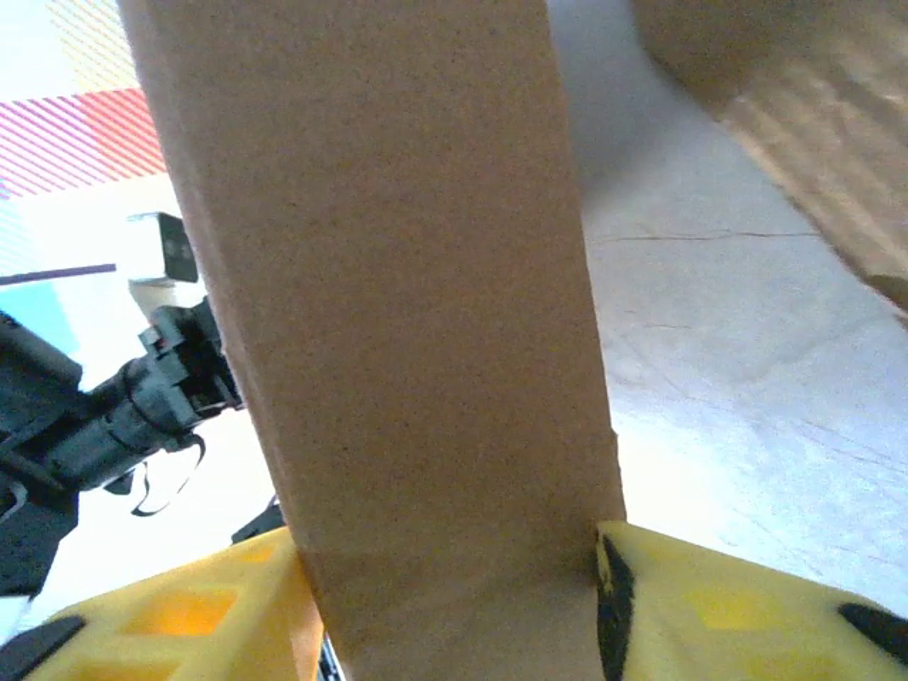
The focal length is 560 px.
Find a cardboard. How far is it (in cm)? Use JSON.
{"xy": [366, 155], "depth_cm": 6.9}
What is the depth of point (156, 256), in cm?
33.3
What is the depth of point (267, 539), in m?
0.08
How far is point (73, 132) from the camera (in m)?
0.56
